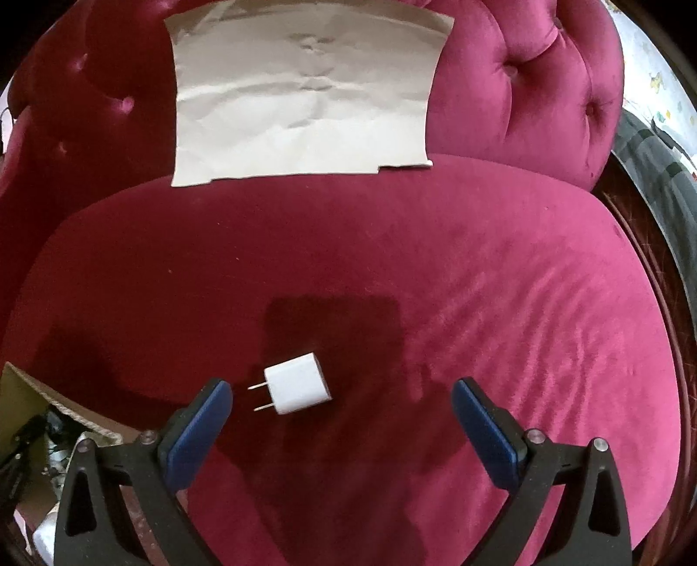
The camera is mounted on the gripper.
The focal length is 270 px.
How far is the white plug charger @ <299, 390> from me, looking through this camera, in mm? 135mm
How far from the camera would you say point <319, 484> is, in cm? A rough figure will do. 13cm
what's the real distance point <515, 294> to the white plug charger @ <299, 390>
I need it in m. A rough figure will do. 0.18m
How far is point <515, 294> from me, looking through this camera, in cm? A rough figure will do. 19cm
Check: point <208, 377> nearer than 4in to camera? no
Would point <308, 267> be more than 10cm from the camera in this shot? yes
